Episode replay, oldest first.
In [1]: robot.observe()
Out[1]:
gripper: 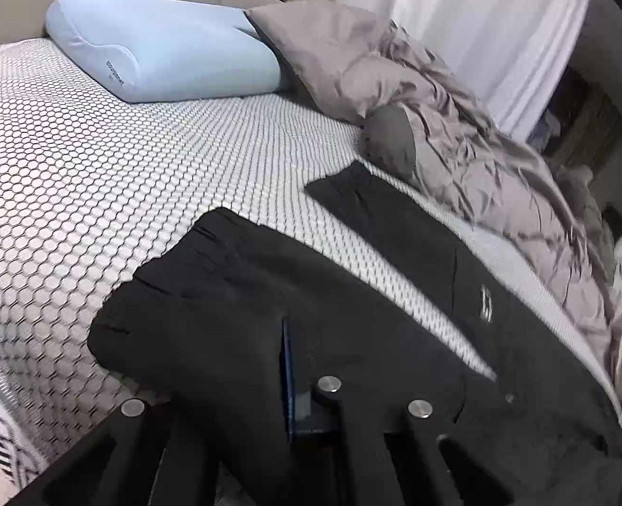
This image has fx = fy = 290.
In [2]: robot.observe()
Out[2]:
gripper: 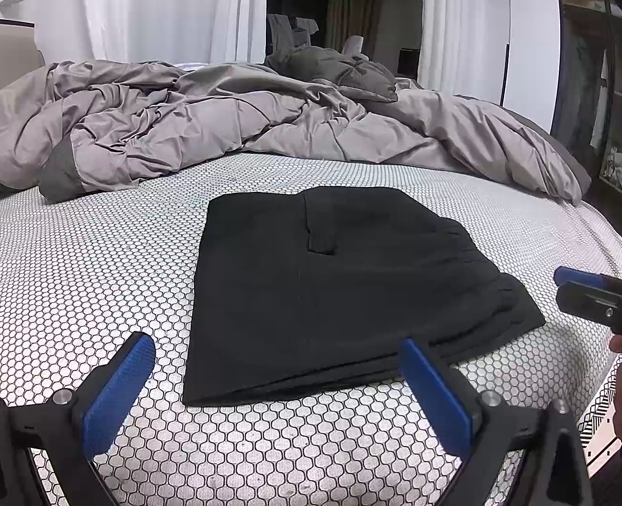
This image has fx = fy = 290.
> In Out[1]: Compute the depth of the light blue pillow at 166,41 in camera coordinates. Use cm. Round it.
30 centimeters from the camera.
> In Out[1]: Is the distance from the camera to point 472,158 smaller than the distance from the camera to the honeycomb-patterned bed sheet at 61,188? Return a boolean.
False
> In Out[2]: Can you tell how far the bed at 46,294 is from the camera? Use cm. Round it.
23 centimeters from the camera.
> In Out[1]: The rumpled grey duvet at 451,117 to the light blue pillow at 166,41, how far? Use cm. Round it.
I get 69 centimeters.
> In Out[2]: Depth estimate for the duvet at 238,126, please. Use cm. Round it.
Its depth is about 65 centimeters.
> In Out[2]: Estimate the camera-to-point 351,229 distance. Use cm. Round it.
Somewhere near 34 centimeters.
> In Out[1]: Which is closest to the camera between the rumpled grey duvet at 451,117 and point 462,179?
Point 462,179 sits closer.
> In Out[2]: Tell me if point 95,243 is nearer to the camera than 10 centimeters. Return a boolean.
False
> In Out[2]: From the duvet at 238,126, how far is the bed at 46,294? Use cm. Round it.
Looks like 57 centimeters.
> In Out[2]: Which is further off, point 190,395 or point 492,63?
Point 492,63 is further away.
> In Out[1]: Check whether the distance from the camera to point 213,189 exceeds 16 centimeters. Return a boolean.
True
